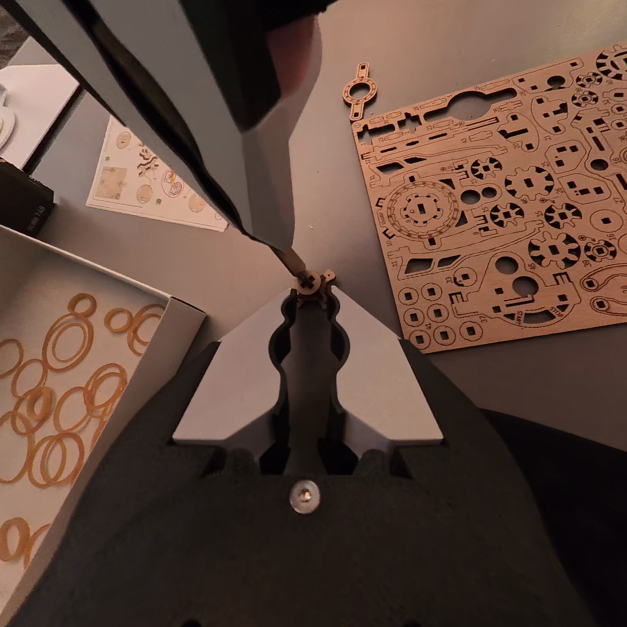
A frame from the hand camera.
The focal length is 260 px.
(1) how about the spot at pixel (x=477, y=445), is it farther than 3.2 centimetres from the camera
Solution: Yes
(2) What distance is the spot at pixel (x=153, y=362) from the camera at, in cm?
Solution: 13.8 centimetres
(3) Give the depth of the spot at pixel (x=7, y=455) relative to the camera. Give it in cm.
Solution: 16.8 centimetres
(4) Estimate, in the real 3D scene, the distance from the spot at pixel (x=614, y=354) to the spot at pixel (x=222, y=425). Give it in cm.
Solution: 16.7 centimetres
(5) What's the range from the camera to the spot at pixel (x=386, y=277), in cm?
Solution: 15.1 centimetres
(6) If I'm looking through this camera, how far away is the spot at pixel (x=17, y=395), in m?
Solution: 0.178 metres
